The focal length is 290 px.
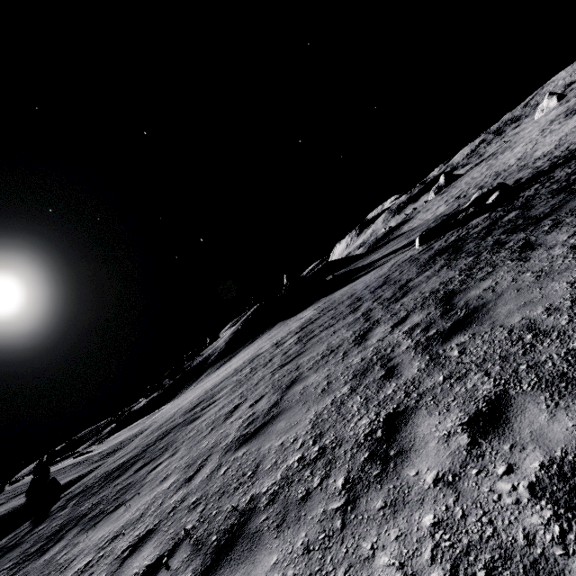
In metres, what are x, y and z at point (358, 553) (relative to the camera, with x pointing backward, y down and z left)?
(-2.18, 2.01, -0.53)

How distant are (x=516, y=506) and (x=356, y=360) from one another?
415 cm

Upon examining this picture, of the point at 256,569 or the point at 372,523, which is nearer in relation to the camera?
the point at 372,523

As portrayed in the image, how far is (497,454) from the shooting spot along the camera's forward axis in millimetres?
2270

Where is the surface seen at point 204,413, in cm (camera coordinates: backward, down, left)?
(-1036, 452, 299)

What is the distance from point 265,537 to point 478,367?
9.76 feet

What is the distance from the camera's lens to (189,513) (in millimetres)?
4203

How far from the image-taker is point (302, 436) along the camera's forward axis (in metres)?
4.34

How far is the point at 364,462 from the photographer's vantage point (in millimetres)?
3064

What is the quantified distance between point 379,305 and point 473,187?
54.0 m

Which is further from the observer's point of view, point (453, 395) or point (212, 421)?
point (212, 421)

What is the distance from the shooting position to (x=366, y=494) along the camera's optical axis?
2.65 m

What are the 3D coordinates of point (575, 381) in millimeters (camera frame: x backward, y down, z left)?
(-2467, 798, -2463)

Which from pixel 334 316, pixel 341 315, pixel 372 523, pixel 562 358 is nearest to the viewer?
pixel 372 523

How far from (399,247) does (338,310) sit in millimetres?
18708

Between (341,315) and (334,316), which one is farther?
(334,316)

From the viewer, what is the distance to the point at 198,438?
301 inches

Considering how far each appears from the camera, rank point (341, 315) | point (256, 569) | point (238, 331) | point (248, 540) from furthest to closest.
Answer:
1. point (238, 331)
2. point (341, 315)
3. point (248, 540)
4. point (256, 569)

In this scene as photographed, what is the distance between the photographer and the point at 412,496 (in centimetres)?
236

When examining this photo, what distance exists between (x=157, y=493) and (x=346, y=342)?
210 inches

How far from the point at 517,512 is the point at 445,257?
32.5 feet

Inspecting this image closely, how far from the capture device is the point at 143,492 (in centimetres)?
631

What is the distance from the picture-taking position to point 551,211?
8008 mm
